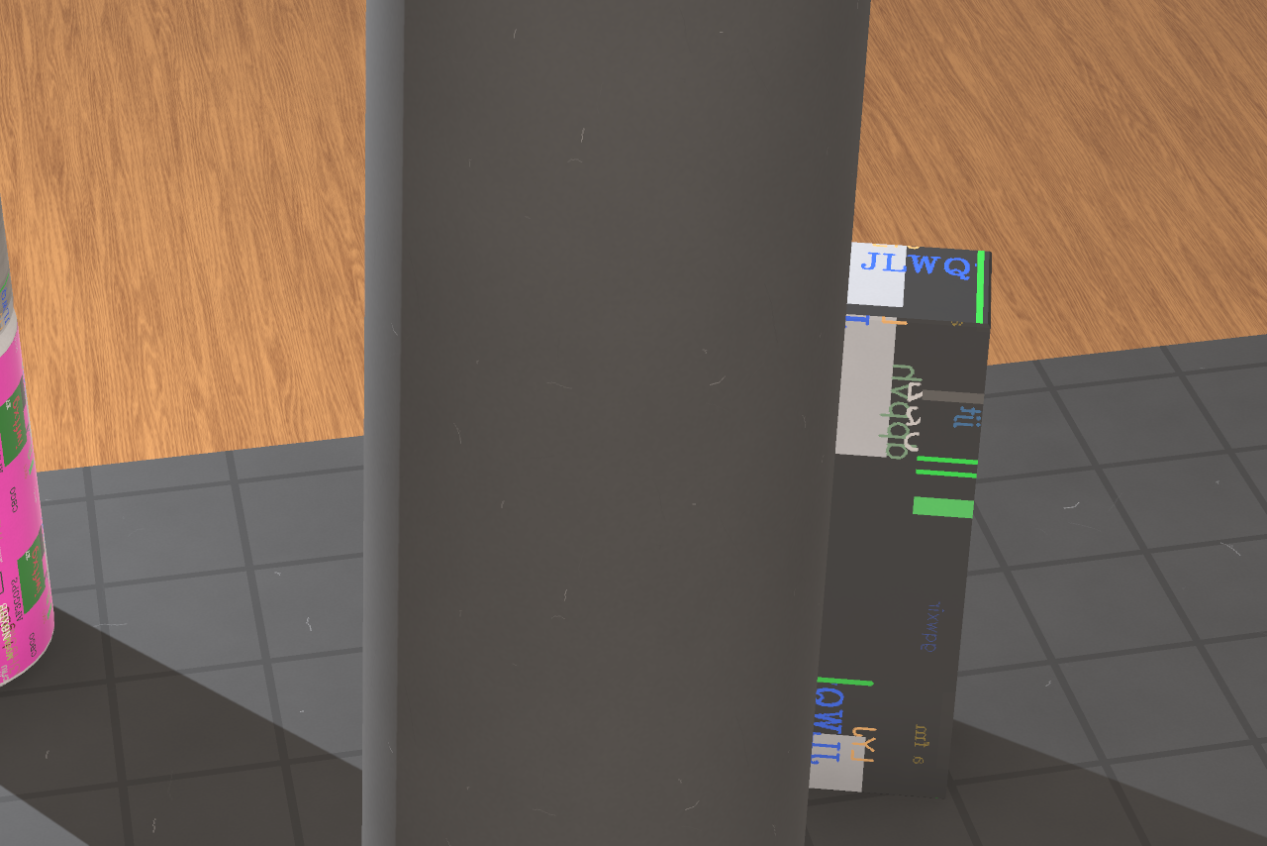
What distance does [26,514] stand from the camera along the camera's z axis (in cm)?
91.6

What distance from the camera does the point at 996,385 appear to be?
1.083 metres

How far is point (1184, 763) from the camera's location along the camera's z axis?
0.918 metres

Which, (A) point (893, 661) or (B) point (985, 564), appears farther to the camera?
(B) point (985, 564)

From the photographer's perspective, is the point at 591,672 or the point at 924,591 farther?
the point at 924,591

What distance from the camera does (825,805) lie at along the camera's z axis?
0.900m

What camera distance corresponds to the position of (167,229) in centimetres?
260.5

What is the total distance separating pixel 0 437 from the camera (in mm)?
892

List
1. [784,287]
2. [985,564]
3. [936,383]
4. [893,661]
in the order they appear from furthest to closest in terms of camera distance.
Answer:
1. [985,564]
2. [893,661]
3. [936,383]
4. [784,287]

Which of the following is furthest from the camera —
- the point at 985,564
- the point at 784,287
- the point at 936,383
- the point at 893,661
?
the point at 985,564

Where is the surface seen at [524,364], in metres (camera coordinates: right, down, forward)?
(-0.014, -0.008, 0.395)

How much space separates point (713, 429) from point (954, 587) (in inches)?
18.33

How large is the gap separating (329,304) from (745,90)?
84.51 inches

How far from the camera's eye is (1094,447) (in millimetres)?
1052

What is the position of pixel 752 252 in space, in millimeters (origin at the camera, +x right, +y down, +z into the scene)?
(15, -22, 392)

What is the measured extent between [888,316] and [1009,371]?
11.40 inches

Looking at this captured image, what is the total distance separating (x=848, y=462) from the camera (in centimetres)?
83.6

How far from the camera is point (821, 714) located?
0.889 meters

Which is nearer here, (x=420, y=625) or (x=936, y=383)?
(x=420, y=625)

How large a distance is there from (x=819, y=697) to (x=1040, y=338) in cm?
162.8

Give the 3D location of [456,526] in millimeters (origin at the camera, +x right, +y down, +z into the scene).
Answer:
(-24, 14, 410)

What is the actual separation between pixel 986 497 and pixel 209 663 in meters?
0.269
